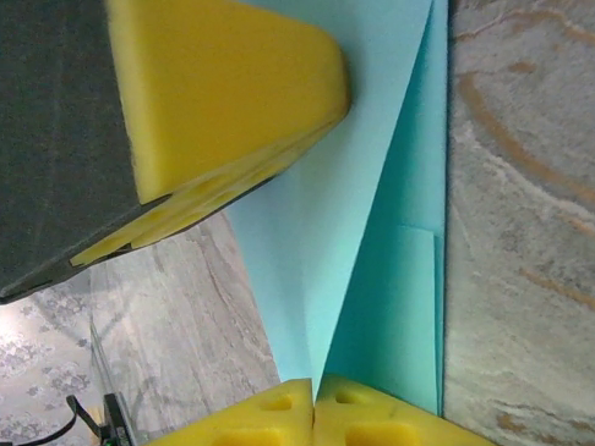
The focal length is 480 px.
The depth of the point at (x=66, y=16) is 0.070m.
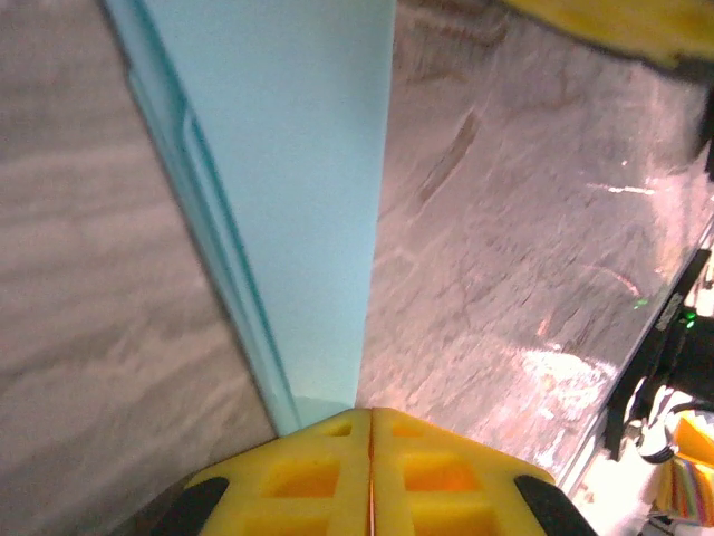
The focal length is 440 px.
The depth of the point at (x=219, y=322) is 0.063m.
